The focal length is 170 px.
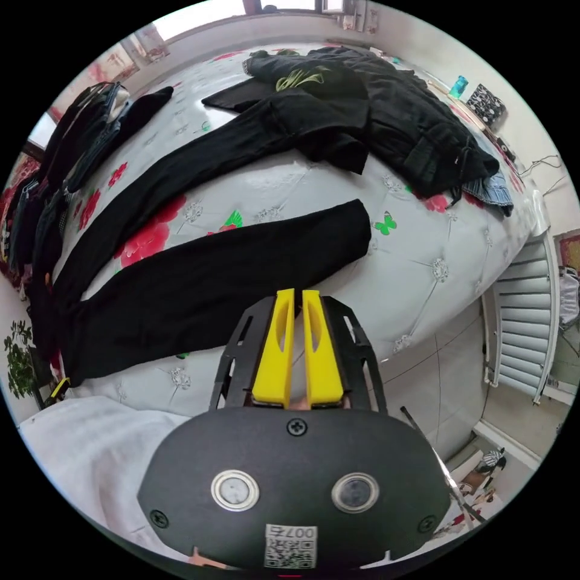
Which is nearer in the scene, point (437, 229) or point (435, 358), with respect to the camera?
point (437, 229)

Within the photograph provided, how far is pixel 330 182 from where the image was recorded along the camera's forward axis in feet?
0.744

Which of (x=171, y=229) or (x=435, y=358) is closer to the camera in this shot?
(x=171, y=229)

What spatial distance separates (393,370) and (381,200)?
1.117 m

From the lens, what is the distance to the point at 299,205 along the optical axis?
8.87 inches

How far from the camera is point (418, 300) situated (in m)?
0.208

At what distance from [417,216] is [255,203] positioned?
264 millimetres

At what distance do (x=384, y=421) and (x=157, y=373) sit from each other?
31.9 centimetres

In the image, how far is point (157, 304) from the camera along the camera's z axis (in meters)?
0.210

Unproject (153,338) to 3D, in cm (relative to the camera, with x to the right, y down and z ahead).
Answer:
(-21.0, 6.8, 20.9)

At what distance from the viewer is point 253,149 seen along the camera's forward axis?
0.228 metres

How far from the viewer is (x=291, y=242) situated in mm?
212

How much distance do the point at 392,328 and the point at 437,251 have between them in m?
0.156

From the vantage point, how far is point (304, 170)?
0.751ft

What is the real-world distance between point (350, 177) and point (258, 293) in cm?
23.3

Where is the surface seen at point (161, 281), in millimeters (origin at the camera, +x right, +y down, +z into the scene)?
(-190, -20, 211)

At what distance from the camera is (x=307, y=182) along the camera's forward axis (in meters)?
0.228

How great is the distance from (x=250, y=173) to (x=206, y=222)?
10.7 cm

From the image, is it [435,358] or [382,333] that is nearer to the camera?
[382,333]

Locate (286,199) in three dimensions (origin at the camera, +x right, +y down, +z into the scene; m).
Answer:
(-0.005, -0.139, 0.227)

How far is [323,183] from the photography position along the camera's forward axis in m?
0.227
